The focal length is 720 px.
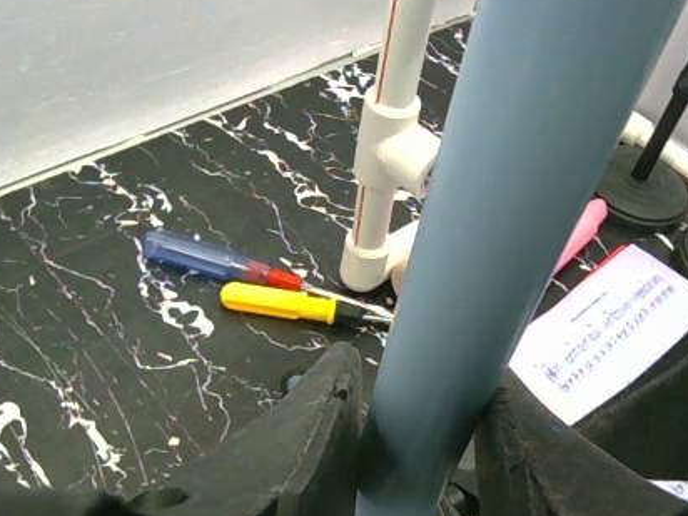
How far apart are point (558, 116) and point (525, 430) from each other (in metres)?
0.043

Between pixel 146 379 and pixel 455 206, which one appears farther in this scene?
pixel 146 379

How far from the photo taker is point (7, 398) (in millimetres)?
467

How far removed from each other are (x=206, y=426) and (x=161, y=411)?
30 mm

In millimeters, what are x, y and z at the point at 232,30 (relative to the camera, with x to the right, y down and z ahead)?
(-99, -207, 679)

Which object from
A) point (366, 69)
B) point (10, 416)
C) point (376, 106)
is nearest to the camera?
point (376, 106)

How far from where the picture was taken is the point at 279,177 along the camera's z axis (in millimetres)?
638

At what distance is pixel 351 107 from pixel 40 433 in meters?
0.415

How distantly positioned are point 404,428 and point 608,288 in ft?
1.698

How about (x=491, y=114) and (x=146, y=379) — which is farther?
(x=146, y=379)

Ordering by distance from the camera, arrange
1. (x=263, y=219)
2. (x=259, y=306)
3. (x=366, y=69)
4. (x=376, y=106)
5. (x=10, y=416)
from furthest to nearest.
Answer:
(x=366, y=69), (x=263, y=219), (x=259, y=306), (x=10, y=416), (x=376, y=106)

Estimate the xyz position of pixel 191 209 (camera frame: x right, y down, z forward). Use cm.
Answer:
(-12.0, -3.9, 59.9)

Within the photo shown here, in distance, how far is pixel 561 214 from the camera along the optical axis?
0.276ft

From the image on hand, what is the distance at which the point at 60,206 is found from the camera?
584mm

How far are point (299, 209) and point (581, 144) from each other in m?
0.542

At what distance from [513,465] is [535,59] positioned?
0.153ft

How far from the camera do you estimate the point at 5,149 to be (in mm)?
595

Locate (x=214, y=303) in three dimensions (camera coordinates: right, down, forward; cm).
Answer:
(-9.1, 3.3, 53.6)

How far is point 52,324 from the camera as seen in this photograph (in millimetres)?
509

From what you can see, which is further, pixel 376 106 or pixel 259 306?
pixel 259 306

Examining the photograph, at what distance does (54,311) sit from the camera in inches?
20.34

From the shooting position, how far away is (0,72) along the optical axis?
0.559m

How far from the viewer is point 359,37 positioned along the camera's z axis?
31.23 inches
